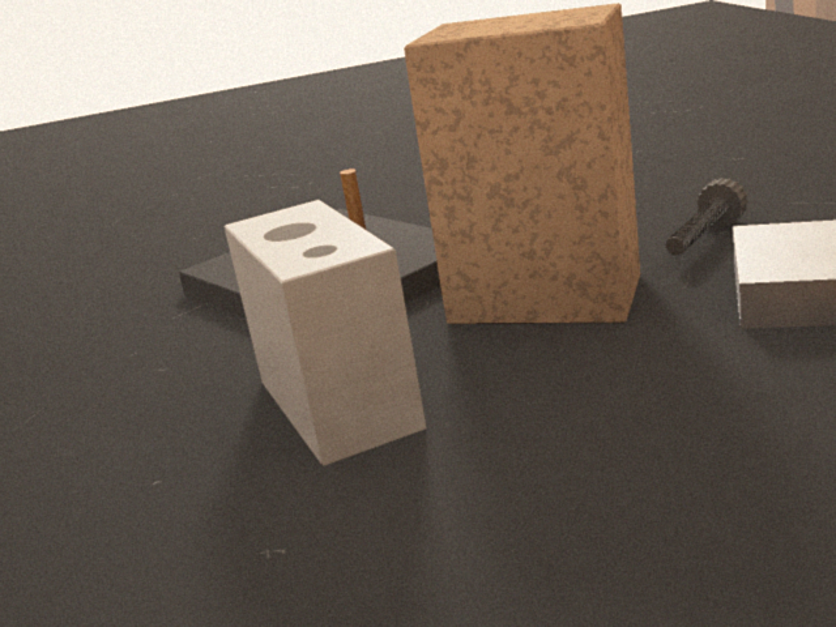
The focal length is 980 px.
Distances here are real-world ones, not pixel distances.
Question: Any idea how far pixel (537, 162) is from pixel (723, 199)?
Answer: 11.7 cm

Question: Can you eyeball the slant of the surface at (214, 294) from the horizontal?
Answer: 90 deg

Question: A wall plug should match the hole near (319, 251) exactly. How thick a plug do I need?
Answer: 1.0 cm

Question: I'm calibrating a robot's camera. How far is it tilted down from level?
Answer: 23 deg

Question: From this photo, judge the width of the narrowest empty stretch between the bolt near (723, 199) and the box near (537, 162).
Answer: 1.1 cm

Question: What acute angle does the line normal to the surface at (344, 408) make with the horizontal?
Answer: 0 deg

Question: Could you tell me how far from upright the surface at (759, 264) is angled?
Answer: 90 deg

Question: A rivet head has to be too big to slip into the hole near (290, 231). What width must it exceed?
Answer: 1.7 cm

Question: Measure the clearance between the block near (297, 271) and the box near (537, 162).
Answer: 3.8 cm

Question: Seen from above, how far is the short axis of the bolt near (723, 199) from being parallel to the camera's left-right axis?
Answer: 39 deg

